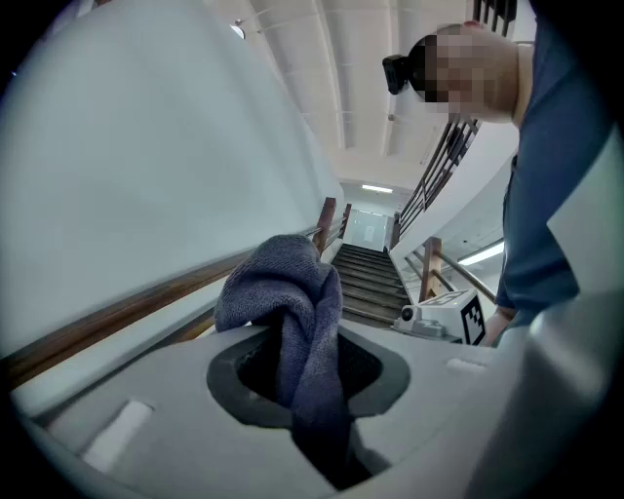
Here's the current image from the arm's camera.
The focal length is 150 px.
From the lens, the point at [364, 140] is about 4.20 metres away.
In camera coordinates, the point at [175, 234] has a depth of 0.38 metres.
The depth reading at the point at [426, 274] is 1.43 metres.
